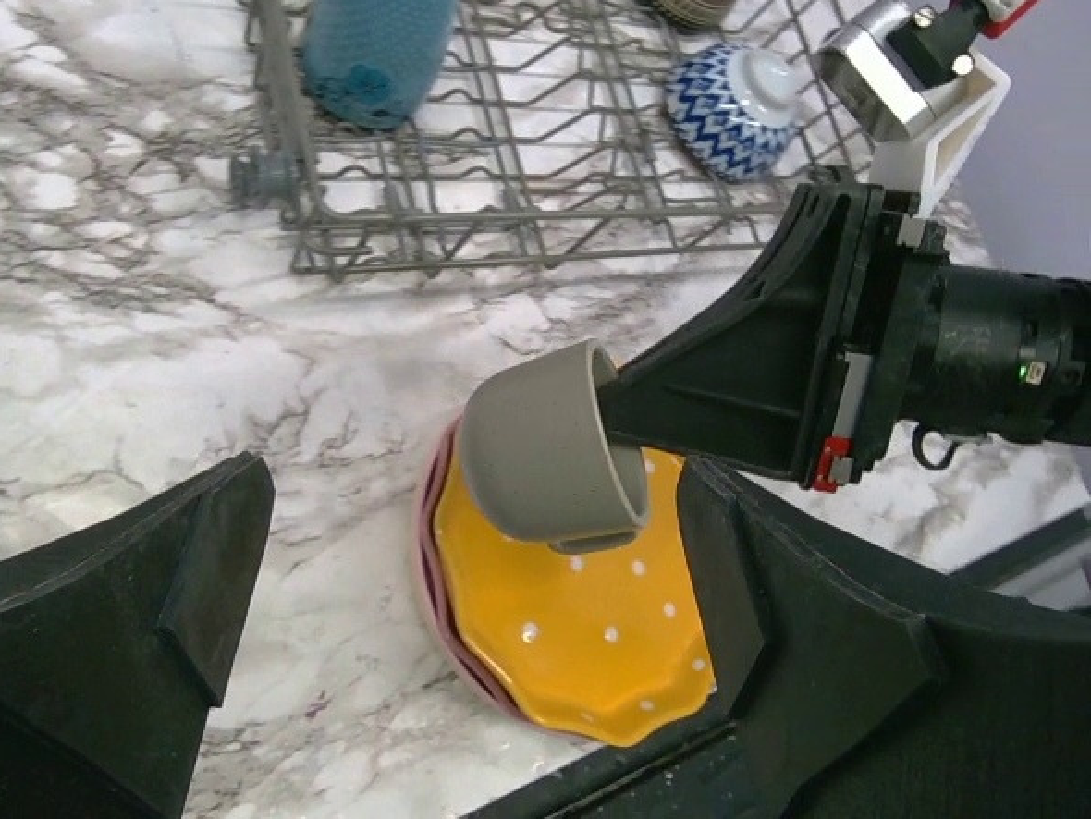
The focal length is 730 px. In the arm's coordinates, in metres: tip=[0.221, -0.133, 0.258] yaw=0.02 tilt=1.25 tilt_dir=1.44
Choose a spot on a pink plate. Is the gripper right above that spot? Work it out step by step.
Pink plate: pixel (429, 551)
Spot straight below the gripper: (283, 571)
Error right in the image ≈ 0.059 m
Error up in the image ≈ 0.008 m
Image right, in the arm's axes = (cos(yaw), sin(yaw)) = (cos(0.02), sin(0.02)) = (1.000, 0.020)
Image up, in the arm's axes = (-sin(yaw), cos(yaw)) = (-0.020, 1.000)
Move = error right * image right + error up * image up = 0.059 * (1.000, 0.020) + 0.008 * (-0.020, 1.000) = (0.059, 0.009) m
Goal = tip + move = (0.221, -0.133) + (0.059, 0.009) = (0.280, -0.124) m
Distance to move = sqrt(0.059^2 + 0.009^2) = 0.060 m
Lined up (within 0.02 m)? 0.060 >= 0.02, so no
